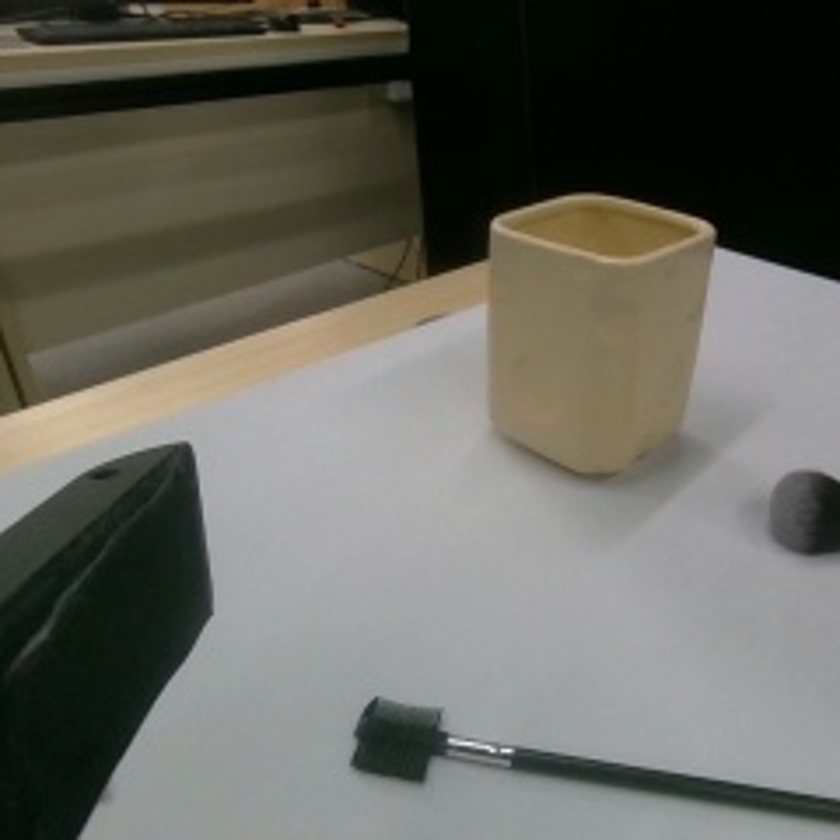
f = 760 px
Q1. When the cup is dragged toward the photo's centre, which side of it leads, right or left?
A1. left

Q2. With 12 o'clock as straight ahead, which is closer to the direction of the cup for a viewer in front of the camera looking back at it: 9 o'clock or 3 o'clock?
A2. 9 o'clock

